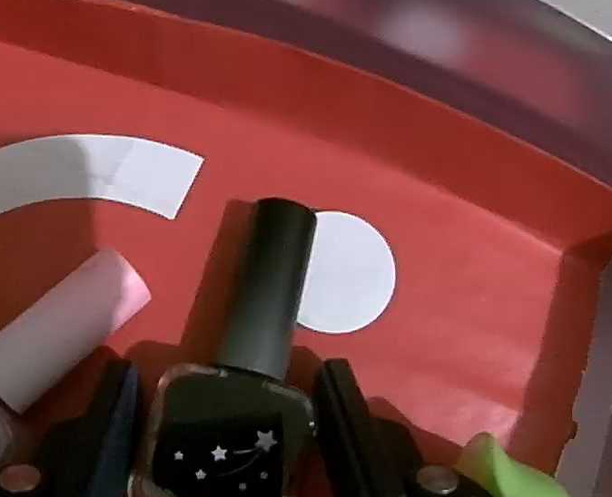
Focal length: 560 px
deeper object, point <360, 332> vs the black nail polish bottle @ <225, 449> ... point <360, 332>
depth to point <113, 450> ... 9 centimetres
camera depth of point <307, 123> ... 15 centimetres
